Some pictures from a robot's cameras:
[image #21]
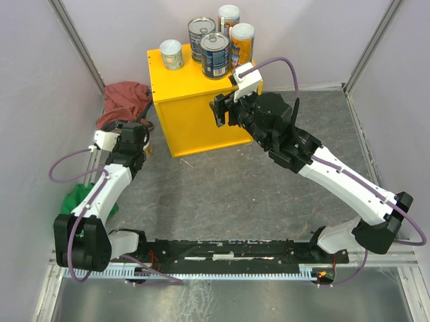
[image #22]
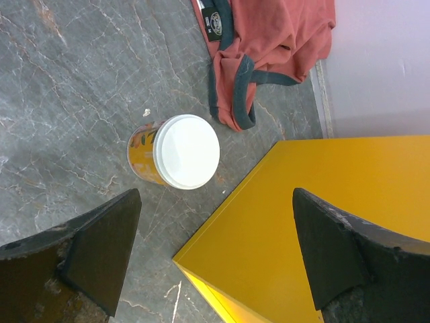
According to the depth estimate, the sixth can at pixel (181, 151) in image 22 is 22.4 centimeters from the camera.
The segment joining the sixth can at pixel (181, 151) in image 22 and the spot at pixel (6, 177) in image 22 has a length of 14.1 centimeters.
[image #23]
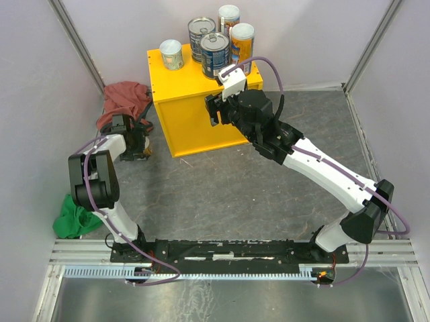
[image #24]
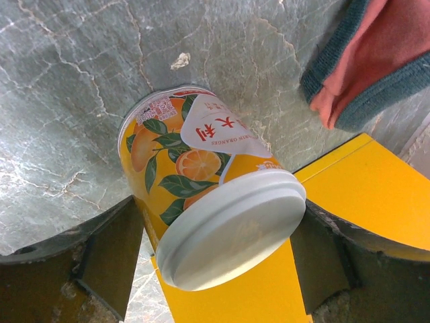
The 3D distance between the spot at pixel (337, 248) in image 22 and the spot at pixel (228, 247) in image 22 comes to 19.6 centimeters.
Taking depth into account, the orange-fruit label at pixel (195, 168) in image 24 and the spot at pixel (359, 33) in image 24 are 11.5 centimeters apart.
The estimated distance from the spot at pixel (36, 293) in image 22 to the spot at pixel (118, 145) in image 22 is 21.0 centimeters.
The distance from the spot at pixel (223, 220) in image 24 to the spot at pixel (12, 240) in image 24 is 13.0 centimeters.
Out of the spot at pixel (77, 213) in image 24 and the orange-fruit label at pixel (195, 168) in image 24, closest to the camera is the orange-fruit label at pixel (195, 168) in image 24.
